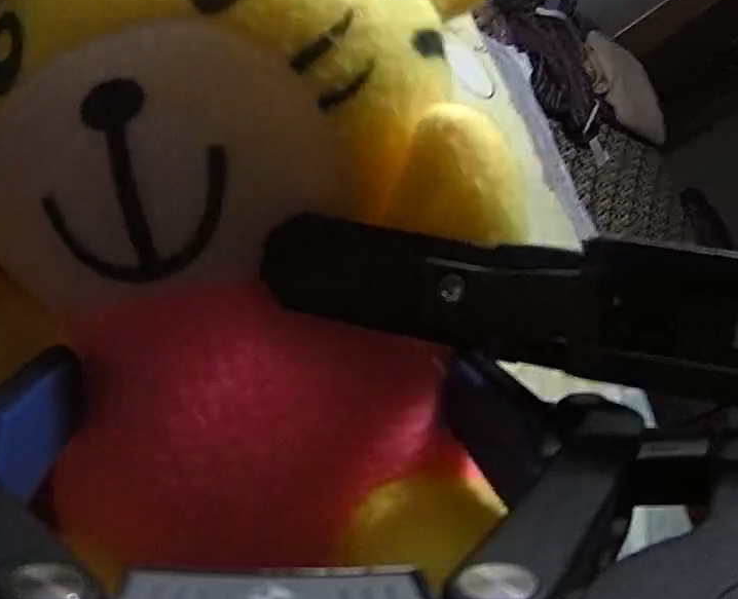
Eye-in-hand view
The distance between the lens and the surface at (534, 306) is 0.106m.
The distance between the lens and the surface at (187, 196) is 0.133m.
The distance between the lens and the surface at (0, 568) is 0.063m.
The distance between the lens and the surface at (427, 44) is 0.135m.
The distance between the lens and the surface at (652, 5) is 1.359m.
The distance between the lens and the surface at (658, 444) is 0.096m.
